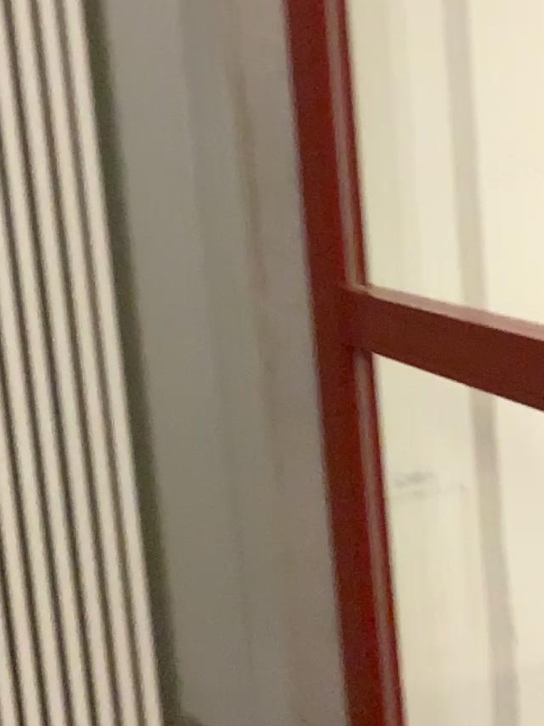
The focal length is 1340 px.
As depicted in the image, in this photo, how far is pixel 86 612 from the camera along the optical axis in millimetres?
2549

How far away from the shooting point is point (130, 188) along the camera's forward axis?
2577 mm

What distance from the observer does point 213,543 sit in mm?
2724

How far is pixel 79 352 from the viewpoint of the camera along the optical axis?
247 centimetres

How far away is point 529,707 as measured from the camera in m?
2.73

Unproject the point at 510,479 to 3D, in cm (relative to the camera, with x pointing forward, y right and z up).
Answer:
(261, 46, -22)

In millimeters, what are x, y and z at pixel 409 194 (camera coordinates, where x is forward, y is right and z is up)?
(2479, 253, 311)

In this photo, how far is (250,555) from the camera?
2672mm

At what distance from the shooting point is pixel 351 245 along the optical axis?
211cm

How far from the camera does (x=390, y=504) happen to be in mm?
2566

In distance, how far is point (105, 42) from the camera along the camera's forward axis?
8.19 ft
